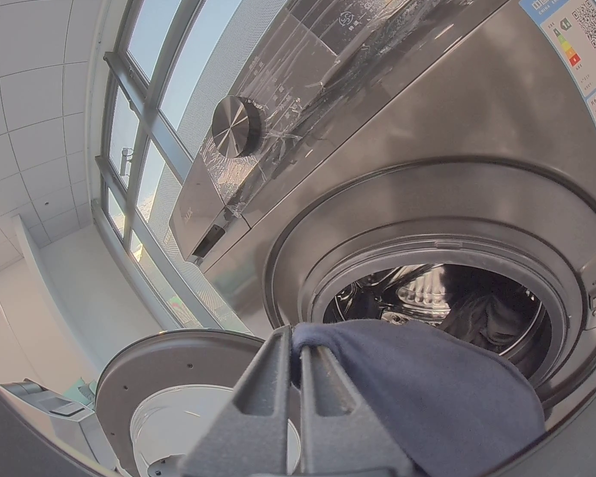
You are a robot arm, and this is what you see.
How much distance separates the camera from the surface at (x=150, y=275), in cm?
310.1cm

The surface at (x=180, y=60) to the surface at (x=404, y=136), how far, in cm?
162.5cm

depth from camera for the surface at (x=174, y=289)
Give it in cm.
243.4cm

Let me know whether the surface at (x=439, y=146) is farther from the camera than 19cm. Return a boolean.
False

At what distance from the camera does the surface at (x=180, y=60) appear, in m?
1.046m

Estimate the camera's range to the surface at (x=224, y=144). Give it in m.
0.197m

